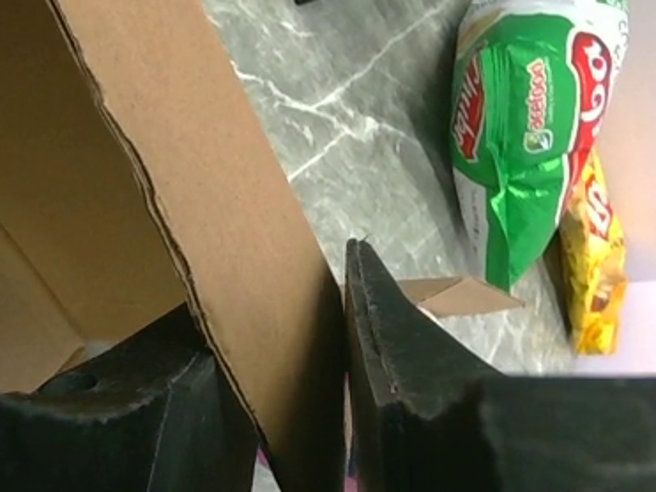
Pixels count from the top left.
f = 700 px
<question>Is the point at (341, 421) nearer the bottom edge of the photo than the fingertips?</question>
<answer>Yes.</answer>
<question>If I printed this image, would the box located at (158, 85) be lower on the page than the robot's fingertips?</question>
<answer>No.</answer>
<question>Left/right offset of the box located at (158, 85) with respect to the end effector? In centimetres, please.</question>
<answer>Left 1.7 centimetres.</answer>
